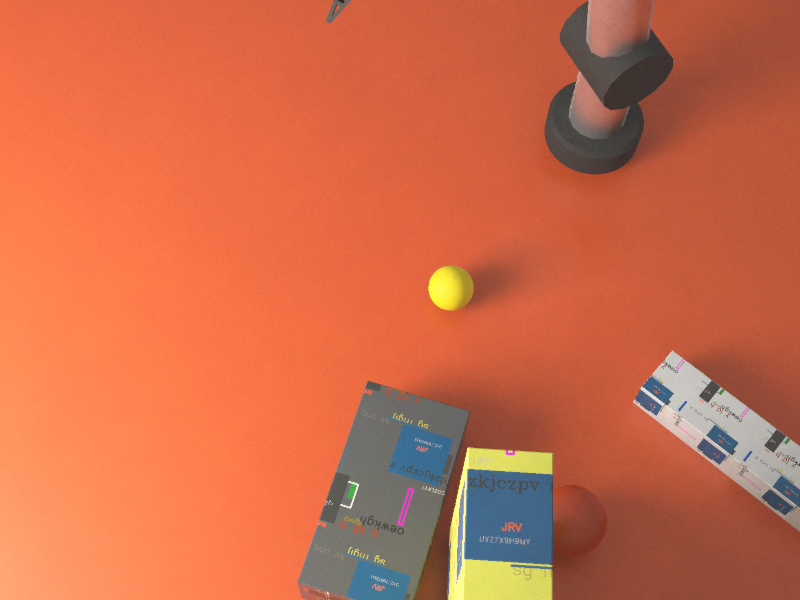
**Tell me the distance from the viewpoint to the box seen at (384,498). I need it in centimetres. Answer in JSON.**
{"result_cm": 91.3}

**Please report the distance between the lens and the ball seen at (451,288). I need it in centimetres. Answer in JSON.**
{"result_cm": 101.8}

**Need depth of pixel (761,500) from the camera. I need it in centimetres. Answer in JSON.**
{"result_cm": 97.6}

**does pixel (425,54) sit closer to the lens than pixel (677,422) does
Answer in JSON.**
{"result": false}

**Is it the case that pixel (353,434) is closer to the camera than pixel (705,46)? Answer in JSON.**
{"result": true}

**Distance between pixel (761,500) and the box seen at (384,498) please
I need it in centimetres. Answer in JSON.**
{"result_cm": 31.9}

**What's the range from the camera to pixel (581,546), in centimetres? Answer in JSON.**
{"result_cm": 91.7}

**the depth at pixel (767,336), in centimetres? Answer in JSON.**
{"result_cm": 104.5}

